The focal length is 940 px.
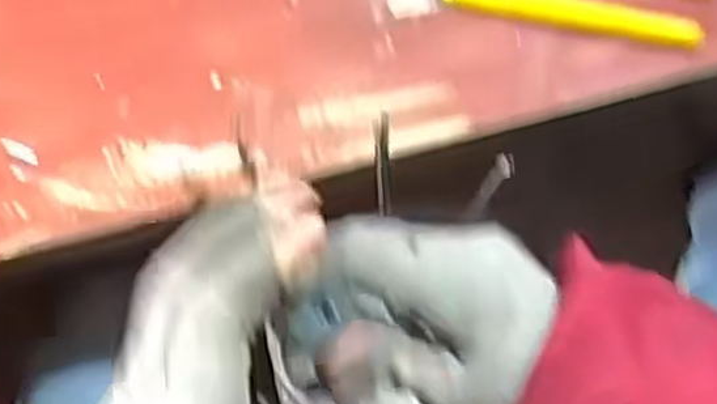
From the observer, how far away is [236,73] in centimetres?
51.9

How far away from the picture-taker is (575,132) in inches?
48.96

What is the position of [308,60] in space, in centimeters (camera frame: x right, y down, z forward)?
(-2.7, -7.7, 51.7)

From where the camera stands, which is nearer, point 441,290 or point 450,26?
point 441,290

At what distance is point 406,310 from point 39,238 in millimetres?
254

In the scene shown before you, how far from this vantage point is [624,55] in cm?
50.2

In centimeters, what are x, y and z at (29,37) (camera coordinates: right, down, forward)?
(-18.4, -9.2, 53.5)

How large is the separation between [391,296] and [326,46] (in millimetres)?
229

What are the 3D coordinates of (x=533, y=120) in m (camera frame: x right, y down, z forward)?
(0.094, -0.043, 0.502)

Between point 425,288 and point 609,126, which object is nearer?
point 425,288

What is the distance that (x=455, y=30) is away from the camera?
517 mm

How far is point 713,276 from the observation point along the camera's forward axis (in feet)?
2.175

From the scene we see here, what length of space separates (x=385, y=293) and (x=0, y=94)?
0.300 meters

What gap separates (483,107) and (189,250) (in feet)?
0.839

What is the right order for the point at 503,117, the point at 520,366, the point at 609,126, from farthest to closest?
the point at 609,126
the point at 503,117
the point at 520,366

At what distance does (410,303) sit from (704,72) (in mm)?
257

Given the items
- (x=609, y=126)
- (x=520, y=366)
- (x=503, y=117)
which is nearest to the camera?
(x=520, y=366)

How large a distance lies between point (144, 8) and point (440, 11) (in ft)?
0.547

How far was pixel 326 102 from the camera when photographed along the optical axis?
20.13 inches

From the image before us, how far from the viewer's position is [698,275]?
0.681m

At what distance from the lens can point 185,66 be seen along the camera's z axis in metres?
0.525

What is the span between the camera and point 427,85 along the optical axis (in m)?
0.512
